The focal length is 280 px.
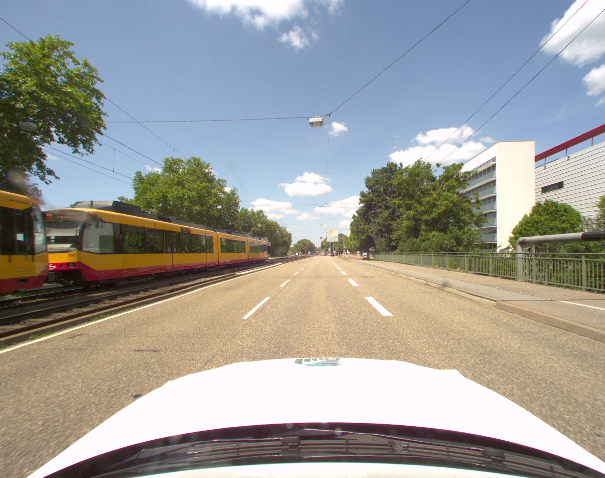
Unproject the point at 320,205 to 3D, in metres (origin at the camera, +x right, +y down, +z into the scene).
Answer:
(2.65, -4.62, 40.27)

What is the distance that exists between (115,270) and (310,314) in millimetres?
10090

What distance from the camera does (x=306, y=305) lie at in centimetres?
808

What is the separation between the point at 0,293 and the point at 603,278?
17.1 metres

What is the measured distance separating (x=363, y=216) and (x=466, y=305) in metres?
43.5

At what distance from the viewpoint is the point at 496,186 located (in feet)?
196

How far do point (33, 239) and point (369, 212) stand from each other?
140 feet

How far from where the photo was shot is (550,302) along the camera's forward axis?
6760mm

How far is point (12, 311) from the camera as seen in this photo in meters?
8.06

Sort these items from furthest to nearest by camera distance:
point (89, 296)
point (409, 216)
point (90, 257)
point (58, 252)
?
point (409, 216) → point (90, 257) → point (89, 296) → point (58, 252)

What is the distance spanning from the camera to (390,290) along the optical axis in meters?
10.7

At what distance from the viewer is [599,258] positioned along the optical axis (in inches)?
314

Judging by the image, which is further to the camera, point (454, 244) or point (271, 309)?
point (454, 244)

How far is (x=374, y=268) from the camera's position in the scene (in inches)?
947

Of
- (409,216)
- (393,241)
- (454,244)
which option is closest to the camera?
(454,244)

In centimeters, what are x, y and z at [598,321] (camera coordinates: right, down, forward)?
(557, 154, 502)

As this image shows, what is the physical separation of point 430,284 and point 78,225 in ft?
50.5

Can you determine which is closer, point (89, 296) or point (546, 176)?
point (89, 296)

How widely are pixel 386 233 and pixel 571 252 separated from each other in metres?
35.5

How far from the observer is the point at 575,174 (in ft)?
194

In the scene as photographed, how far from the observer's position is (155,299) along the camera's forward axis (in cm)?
900

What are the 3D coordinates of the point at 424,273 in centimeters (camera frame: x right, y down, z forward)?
(722, 199, 1624)
